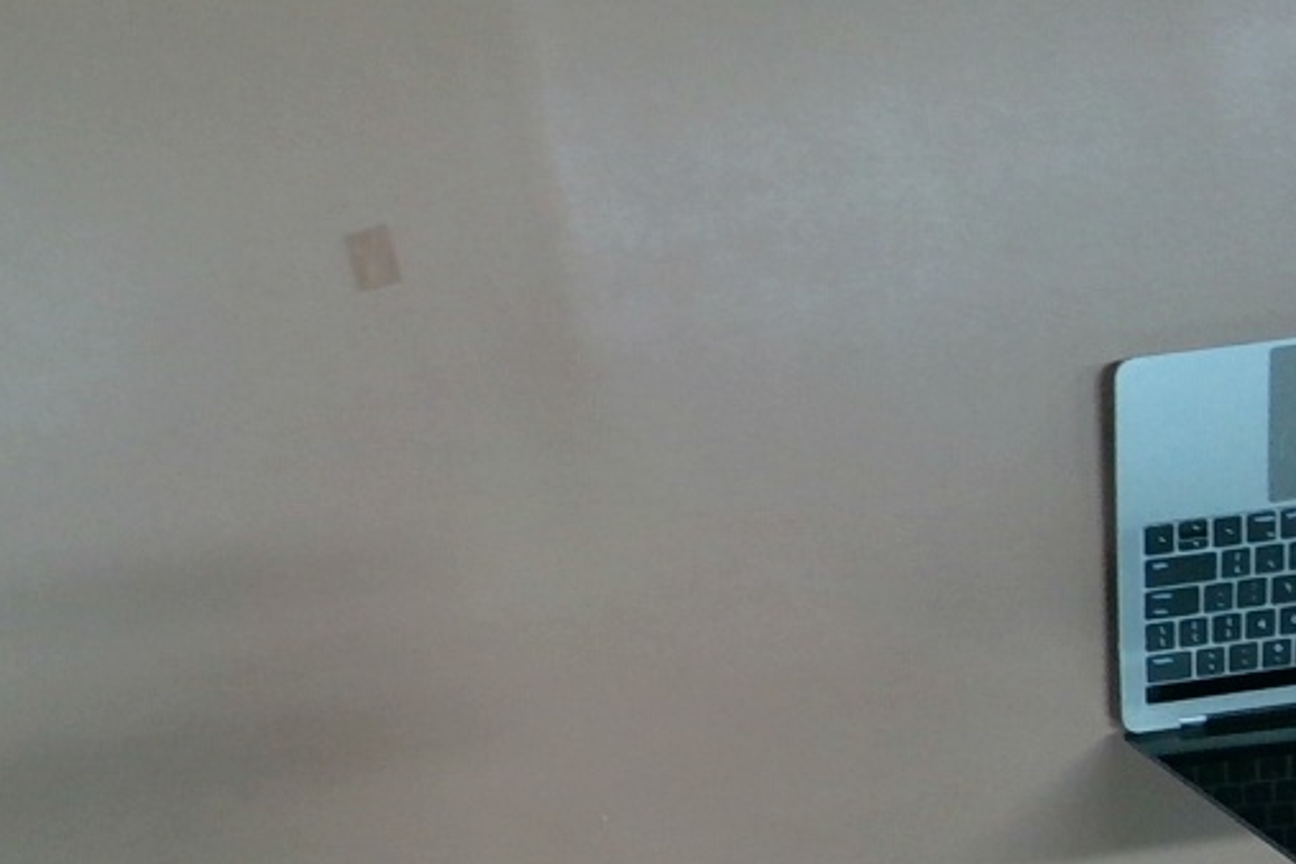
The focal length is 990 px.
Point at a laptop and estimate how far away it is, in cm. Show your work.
Location: (1230, 435)
Opposite edges: (1229, 346), (1229, 809)
Size in the image = 809 − 346 = 463 px
Physical size ≈ 24.0 cm
Distance from the camera = focal length × physical size / size in the image = 990 × 24.0 / 463 = 51.3 cm
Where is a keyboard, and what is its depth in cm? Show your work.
Location: (1241, 589)
Opposite edges: (1240, 515), (1252, 689)
Size in the image = √((1252 − 1240)² + (689 − 515)²) = 174 px
Physical size ≈ 10.0 cm
Distance from the camera = focal length × physical size / size in the image = 990 × 10.0 / 174 = 56.9 cm
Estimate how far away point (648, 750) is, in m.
0.556
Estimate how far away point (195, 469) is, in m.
0.524
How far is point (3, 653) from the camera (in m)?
0.539
